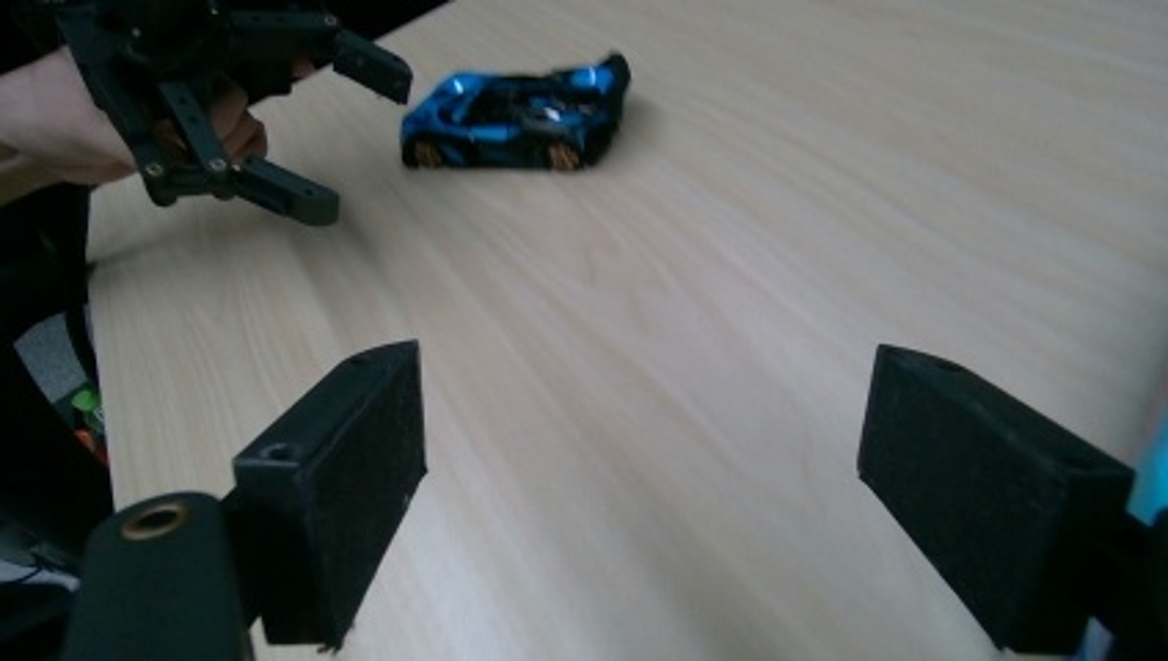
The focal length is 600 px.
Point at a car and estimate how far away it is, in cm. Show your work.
Location: (491, 119)
Edges: (400, 136), (621, 108)
Size in the image = sqrt((621 - 400)^2 + (136 - 108)^2) = 223 px
Real size ≈ 13.2 cm
Depth = focal length * real size / size in the image = 600 * 13.2 / 223 = 35.5 cm
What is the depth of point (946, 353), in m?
0.227
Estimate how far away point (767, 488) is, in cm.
21.4
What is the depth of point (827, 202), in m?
0.284
